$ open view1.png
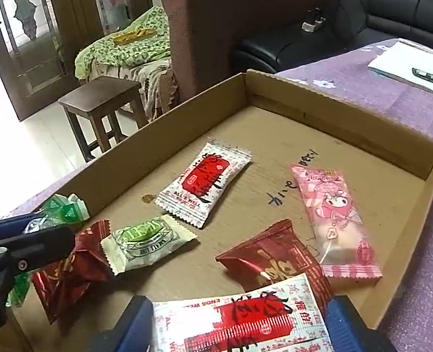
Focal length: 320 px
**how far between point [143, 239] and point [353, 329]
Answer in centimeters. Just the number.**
13.5

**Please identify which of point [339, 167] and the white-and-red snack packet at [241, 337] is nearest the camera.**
white-and-red snack packet at [241, 337]

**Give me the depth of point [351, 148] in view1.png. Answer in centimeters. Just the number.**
25.7

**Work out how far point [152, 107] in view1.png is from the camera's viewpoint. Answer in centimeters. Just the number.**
163.7

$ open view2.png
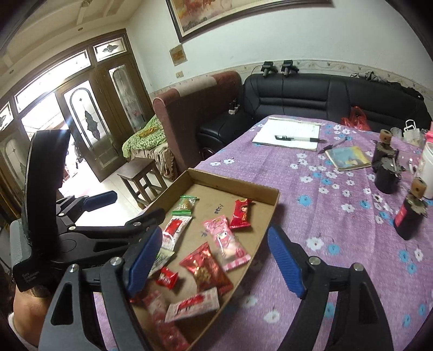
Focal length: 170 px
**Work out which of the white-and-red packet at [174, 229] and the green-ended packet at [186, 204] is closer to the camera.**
white-and-red packet

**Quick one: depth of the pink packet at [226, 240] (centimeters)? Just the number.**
22.8

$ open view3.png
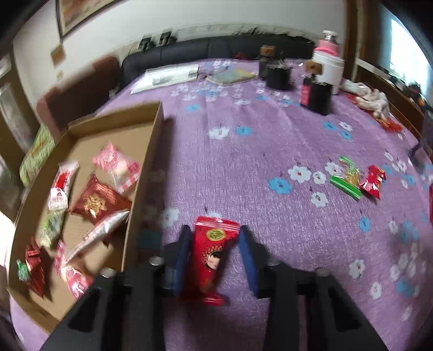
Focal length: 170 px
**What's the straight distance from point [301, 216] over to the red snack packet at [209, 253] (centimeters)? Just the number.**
8.5

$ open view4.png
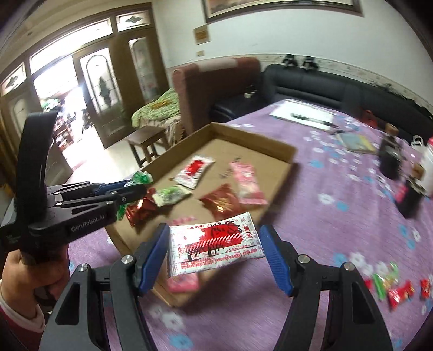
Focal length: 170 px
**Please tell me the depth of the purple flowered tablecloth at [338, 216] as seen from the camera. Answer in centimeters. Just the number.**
19.4

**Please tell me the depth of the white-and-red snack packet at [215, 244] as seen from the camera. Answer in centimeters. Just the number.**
10.2

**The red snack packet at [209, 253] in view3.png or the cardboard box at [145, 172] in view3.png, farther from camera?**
cardboard box

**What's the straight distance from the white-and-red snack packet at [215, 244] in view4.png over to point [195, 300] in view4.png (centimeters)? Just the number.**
10.4

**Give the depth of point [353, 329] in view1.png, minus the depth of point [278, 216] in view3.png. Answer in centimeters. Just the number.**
-5.2

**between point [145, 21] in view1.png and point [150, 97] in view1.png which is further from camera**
point [145, 21] in view1.png

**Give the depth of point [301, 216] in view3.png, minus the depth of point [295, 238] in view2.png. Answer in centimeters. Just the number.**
-8.9

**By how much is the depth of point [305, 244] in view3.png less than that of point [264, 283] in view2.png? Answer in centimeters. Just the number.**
6.9

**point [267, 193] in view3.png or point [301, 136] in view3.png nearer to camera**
point [267, 193] in view3.png

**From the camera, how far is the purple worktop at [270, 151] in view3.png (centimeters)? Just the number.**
18.1

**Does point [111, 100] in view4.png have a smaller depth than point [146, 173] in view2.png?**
No.

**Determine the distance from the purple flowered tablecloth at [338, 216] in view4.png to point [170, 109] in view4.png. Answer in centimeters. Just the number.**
197.7

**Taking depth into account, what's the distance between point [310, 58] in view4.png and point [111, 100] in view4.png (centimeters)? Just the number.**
297.1

